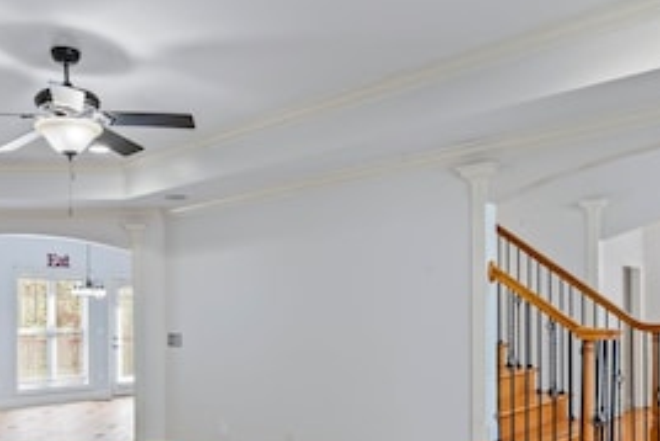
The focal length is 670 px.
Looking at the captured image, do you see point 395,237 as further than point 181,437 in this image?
No

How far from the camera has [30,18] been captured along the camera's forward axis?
10.1 ft

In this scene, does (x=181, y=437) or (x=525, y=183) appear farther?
(x=181, y=437)

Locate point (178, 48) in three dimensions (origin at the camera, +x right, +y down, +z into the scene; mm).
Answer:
(-776, -842, 3465)

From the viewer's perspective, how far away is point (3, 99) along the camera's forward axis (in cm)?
407

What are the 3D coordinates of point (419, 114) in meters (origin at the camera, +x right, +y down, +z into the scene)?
(0.48, -0.56, 3.95)

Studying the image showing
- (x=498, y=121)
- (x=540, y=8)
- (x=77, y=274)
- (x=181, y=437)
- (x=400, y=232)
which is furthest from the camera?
(x=77, y=274)

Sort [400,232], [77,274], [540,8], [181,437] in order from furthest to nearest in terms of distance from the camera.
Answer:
[77,274] → [181,437] → [400,232] → [540,8]

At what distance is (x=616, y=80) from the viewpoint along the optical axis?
3264 mm

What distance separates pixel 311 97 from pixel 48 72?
1.53 meters

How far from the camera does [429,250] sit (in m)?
4.62

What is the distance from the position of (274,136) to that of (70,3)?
1.94 metres

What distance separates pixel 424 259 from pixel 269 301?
4.99 feet

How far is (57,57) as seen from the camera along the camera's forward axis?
3.34 meters

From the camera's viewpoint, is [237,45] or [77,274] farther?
[77,274]

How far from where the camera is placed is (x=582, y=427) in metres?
3.78

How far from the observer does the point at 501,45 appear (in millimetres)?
3574

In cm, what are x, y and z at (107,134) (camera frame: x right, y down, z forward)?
(-116, -43, 347)

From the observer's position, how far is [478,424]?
4.22 metres

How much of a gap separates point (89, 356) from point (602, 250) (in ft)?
24.9

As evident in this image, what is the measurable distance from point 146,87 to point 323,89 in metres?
1.04

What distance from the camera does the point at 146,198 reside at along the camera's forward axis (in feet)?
18.9

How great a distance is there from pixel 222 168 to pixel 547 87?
241 cm
